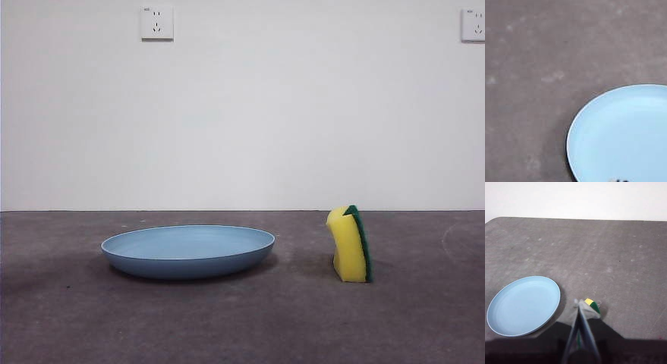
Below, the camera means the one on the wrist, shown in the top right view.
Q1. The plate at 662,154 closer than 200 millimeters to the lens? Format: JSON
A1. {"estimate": false}

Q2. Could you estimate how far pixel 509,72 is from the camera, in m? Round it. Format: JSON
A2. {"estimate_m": 0.55}

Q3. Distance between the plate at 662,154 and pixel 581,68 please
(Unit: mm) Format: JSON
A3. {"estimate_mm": 182}

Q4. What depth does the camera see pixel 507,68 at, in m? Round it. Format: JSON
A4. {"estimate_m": 0.55}

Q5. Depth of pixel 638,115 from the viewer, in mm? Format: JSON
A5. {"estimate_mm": 480}

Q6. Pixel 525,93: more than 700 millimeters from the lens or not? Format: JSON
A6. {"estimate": false}

